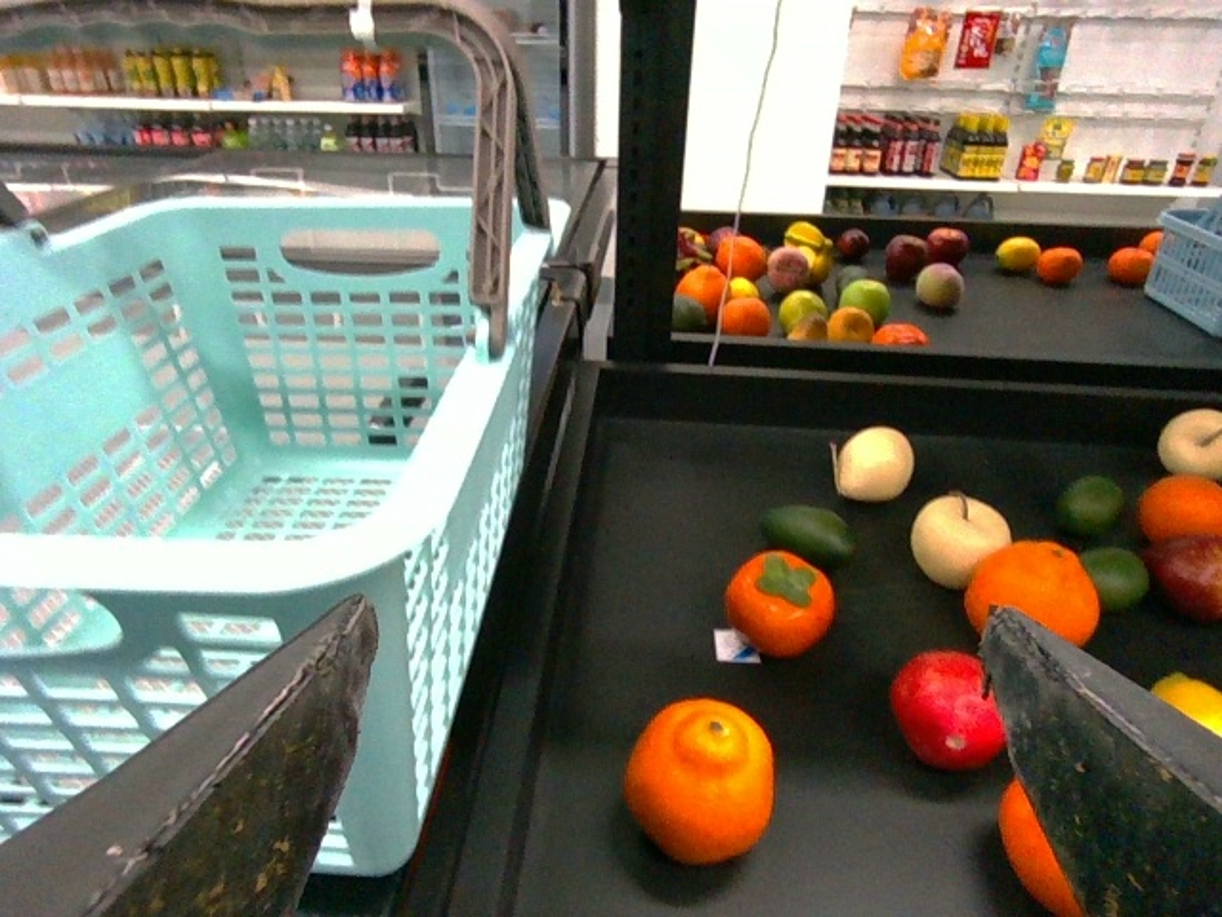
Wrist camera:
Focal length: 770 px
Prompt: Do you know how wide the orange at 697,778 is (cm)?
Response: 9.3 cm

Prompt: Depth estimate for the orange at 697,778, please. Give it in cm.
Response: 45.7 cm

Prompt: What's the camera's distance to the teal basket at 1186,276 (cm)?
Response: 142.4 cm

